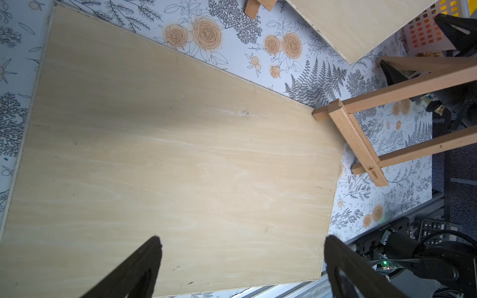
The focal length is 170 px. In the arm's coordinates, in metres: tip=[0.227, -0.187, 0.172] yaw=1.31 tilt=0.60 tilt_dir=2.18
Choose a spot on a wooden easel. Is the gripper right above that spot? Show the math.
Wooden easel: pixel (411, 88)
Spot straight below the gripper: (196, 184)
Error right in the image ≈ 0.273 m
Error up in the image ≈ 0.124 m
Image right, in the arm's axes = (cos(yaw), sin(yaw)) = (cos(1.31), sin(1.31)) = (0.258, 0.966)
Image up, in the arm's axes = (-sin(yaw), cos(yaw)) = (-0.966, 0.258)
Move = error right * image right + error up * image up = 0.273 * (0.258, 0.966) + 0.124 * (-0.966, 0.258) = (-0.049, 0.296) m
Target = tip + move = (0.227, -0.187) + (-0.049, 0.296) = (0.178, 0.109) m
Length of the move = sqrt((-0.049)^2 + 0.296^2) = 0.300 m
Lined up (within 0.02 m)? 0.300 >= 0.02, so no
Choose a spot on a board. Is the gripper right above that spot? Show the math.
Board: pixel (164, 149)
Spot straight below the gripper: (196, 184)
Error right in the image ≈ -0.041 m
Error up in the image ≈ 0.045 m
Image right, in the arm's axes = (cos(yaw), sin(yaw)) = (cos(1.31), sin(1.31)) = (0.258, 0.966)
Image up, in the arm's axes = (-sin(yaw), cos(yaw)) = (-0.966, 0.258)
Move = error right * image right + error up * image up = -0.041 * (0.258, 0.966) + 0.045 * (-0.966, 0.258) = (-0.054, -0.028) m
Target = tip + move = (0.227, -0.187) + (-0.054, -0.028) = (0.173, -0.215) m
Length of the move = sqrt((-0.054)^2 + (-0.028)^2) = 0.061 m
Lined up (within 0.02 m)? 0.061 >= 0.02, so no
